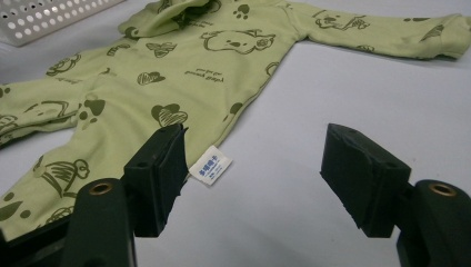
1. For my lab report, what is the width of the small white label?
roughly 25 millimeters
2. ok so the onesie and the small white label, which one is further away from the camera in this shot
The onesie sits farther back.
